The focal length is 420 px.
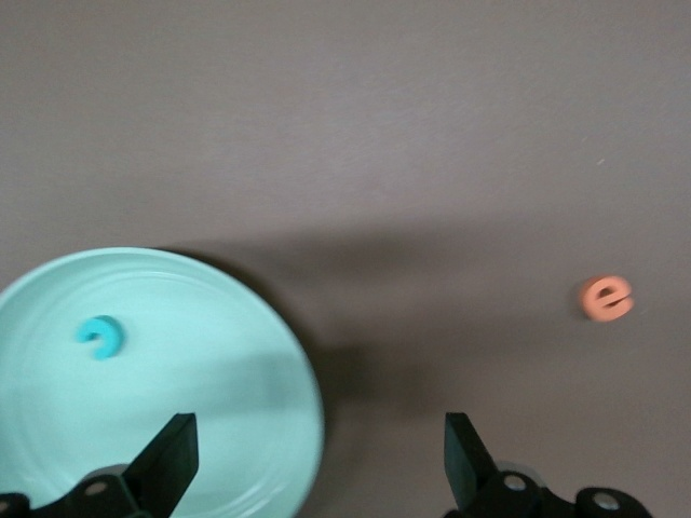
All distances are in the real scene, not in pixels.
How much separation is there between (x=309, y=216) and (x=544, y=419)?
0.615ft

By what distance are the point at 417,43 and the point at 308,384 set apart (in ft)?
0.626

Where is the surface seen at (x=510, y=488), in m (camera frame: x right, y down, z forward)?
(0.040, 0.055, 0.102)

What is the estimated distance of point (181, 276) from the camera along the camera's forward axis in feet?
0.742

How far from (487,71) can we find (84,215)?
0.777 ft

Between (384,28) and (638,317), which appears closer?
(384,28)

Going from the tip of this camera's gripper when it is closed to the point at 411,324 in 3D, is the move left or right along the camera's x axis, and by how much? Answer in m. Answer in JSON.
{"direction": "right", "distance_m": 0.047}

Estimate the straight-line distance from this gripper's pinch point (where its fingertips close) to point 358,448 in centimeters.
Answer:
10.7

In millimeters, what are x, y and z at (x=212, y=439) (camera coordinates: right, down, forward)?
(-81, 105, 248)

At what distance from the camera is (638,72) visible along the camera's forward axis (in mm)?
223

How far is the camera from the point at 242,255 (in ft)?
0.783

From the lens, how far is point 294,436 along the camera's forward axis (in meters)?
0.238

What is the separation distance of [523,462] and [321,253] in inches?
7.09

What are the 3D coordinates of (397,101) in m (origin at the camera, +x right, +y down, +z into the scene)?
(0.026, -0.087, 0.226)

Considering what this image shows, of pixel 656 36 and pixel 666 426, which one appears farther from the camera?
pixel 666 426

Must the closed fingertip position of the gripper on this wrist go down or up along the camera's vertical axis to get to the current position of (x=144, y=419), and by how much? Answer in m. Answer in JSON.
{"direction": "down", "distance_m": 0.030}

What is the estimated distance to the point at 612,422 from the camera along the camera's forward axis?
254 mm

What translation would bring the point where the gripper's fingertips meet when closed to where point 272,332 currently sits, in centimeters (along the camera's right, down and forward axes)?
(-3.1, -2.5, 6.0)

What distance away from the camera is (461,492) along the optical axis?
12.6 centimetres

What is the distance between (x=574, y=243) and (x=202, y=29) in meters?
0.236

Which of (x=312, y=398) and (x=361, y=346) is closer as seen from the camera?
(x=312, y=398)

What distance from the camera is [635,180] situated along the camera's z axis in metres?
0.231

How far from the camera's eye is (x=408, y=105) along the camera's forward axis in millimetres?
226

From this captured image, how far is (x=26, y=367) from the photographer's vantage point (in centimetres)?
23.8

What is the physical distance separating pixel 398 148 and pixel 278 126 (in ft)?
0.220
